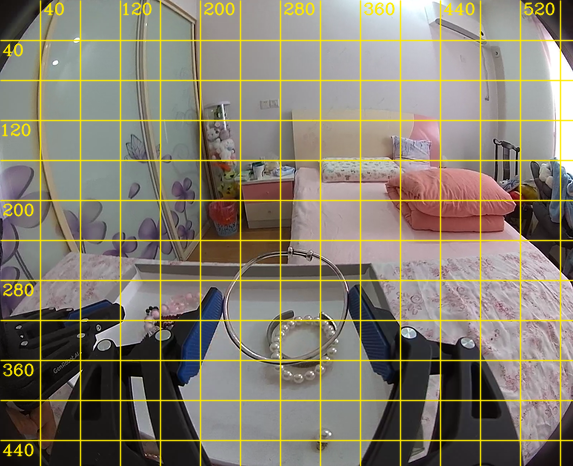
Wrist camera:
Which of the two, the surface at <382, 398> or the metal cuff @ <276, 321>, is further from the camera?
metal cuff @ <276, 321>
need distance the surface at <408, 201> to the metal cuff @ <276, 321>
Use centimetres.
106.5
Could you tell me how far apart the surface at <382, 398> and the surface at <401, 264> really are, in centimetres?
19.6
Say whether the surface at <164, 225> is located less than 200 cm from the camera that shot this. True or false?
True
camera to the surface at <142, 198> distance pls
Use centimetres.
116.3
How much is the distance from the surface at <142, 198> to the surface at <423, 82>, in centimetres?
261.0
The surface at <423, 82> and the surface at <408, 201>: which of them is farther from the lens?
surface at <423, 82>
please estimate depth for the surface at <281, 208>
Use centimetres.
186.4
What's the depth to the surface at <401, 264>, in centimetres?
28.0
